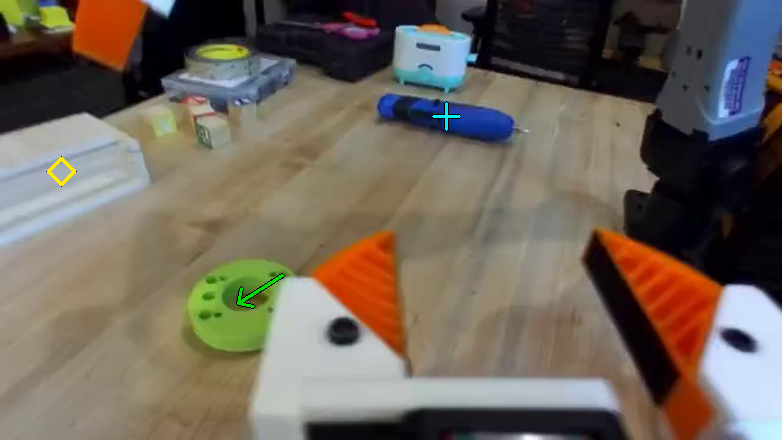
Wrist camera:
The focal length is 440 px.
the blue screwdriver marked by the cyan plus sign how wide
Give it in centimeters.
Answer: 4.4 cm
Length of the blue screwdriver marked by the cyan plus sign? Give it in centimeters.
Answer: 20.8 cm
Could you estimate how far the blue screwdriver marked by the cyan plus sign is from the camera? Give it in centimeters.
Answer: 64.9 cm
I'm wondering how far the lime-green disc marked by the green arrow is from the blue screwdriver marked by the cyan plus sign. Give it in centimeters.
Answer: 41.3 cm
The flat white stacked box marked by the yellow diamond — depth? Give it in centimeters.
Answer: 45.3 cm
